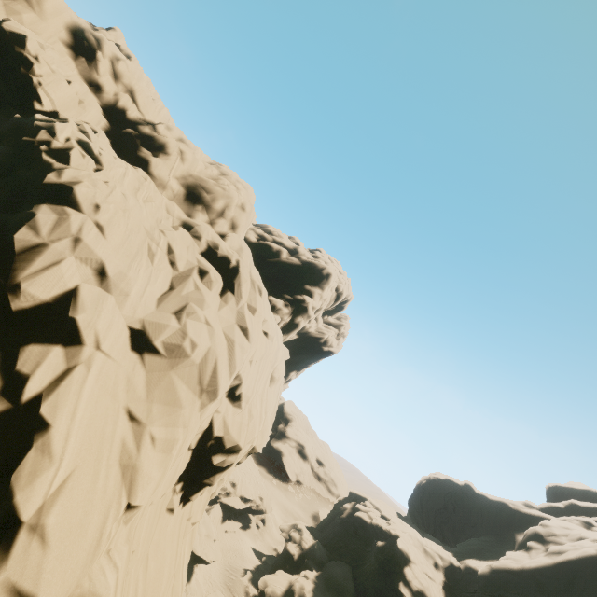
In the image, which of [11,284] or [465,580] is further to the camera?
[465,580]

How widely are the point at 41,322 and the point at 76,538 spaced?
276 inches

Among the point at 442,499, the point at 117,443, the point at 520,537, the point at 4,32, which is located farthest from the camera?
the point at 442,499

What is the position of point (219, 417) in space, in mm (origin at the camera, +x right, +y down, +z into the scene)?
(-4258, 6425, 16125)

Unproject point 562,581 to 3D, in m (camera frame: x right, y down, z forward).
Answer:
(31.31, 33.64, 35.47)

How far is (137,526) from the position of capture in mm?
10828

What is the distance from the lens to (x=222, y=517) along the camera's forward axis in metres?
50.9

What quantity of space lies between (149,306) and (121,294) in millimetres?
1310

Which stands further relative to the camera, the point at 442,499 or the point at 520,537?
the point at 442,499

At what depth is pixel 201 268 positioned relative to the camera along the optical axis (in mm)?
17953

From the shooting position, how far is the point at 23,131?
48.5 ft

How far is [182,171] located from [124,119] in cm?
634

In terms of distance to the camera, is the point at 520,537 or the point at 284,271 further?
the point at 520,537

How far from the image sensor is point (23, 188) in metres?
12.4

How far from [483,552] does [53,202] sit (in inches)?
2585

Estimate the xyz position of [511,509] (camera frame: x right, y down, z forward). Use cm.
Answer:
(3619, 3588, 5069)

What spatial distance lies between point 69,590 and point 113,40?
161ft

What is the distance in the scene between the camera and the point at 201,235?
66.5 feet

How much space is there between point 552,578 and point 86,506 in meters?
53.5

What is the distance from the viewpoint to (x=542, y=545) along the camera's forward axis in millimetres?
41469

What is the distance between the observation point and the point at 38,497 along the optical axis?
792 centimetres

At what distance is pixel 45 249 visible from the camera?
1112cm

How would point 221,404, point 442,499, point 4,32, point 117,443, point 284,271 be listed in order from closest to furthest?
1. point 117,443
2. point 221,404
3. point 4,32
4. point 284,271
5. point 442,499
